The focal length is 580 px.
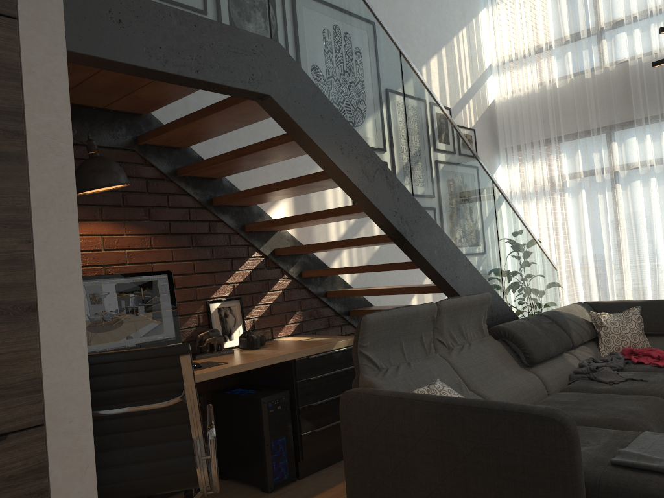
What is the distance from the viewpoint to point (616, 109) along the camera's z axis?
5930mm

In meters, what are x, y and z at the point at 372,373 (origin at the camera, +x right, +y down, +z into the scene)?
(0.19, 0.59, 2.74)

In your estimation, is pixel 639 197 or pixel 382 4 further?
pixel 639 197

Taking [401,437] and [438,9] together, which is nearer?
[401,437]

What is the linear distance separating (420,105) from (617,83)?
3.56 meters

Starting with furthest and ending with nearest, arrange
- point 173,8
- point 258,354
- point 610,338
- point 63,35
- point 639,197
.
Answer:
point 639,197 > point 610,338 > point 258,354 > point 173,8 > point 63,35

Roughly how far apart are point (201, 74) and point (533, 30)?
530 cm

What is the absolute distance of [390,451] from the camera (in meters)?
2.44

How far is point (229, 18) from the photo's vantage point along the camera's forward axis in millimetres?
2482

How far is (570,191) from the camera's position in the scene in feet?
20.4

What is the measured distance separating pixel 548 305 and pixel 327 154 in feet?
9.19

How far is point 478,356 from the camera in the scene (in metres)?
3.32

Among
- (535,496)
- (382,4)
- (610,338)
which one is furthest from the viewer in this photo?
(382,4)

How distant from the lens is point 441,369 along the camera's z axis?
3024 mm

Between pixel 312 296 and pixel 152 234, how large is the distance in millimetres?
1396

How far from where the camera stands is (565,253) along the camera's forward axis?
629 cm

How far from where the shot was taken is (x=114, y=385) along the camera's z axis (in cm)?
204

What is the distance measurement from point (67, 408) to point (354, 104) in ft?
6.81

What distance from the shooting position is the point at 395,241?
3.31 metres

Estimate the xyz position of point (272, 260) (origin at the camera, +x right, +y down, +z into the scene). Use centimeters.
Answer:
(-42, 8, 408)

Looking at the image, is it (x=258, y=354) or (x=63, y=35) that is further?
(x=258, y=354)

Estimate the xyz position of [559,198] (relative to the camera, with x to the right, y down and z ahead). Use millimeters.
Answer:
(2493, -558, 6307)

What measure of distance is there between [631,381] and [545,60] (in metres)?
4.20
